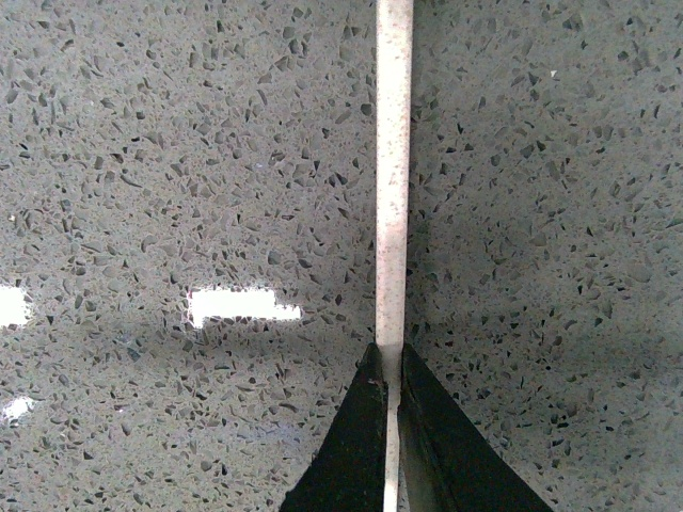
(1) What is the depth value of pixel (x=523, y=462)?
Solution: about 4.2 in
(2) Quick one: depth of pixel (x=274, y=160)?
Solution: about 3.7 in
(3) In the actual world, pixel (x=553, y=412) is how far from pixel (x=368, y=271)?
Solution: about 2.3 in
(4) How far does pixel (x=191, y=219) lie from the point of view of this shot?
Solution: about 3.9 in
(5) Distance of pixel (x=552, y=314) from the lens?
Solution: about 3.8 in
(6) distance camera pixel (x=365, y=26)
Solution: about 3.4 in
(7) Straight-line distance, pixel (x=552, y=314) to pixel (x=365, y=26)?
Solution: about 3.0 in
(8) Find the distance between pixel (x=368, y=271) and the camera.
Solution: about 3.9 in
